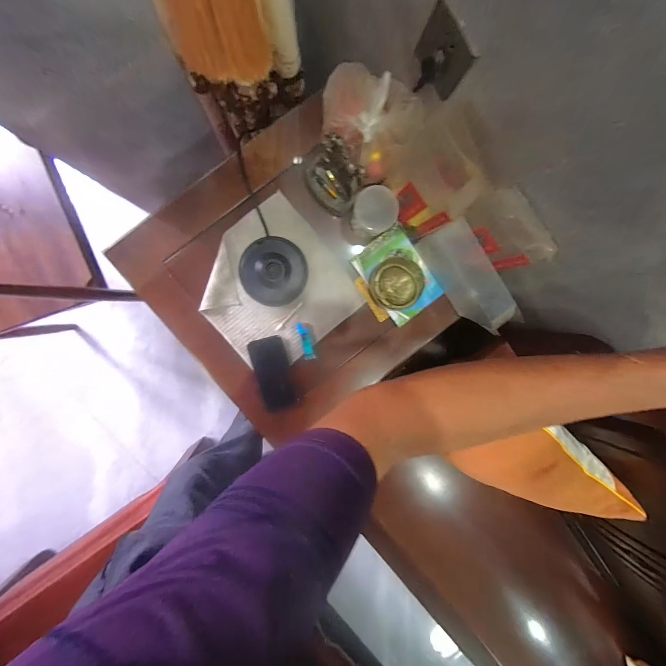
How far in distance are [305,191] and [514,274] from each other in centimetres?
44.7

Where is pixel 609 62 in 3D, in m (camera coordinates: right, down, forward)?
(0.299, -0.292, 0.309)

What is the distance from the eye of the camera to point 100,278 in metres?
0.725

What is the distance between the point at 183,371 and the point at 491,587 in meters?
1.851

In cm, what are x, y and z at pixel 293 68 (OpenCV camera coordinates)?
(-7.7, -51.3, 55.5)

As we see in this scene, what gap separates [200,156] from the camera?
0.771m

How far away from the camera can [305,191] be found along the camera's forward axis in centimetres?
57.1

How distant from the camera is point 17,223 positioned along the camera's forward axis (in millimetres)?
647

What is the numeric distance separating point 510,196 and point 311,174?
1.148 feet

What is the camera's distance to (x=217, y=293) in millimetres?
578

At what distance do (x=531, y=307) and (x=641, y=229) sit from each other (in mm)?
218

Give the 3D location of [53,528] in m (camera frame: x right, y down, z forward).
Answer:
(-1.127, 0.789, 1.155)

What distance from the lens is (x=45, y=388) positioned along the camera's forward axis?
109.7 centimetres

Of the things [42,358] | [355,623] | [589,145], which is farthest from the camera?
[355,623]

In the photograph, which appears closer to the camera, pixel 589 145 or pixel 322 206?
pixel 589 145

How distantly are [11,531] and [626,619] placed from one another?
7.671 feet

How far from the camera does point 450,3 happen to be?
0.359 metres

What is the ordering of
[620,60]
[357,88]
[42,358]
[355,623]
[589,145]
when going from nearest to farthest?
[620,60]
[589,145]
[357,88]
[42,358]
[355,623]

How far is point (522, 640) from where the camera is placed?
1.372 m

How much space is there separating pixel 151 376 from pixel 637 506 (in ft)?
4.730

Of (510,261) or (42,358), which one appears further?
(42,358)

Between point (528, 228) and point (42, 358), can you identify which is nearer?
point (528, 228)

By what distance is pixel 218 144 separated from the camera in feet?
2.479
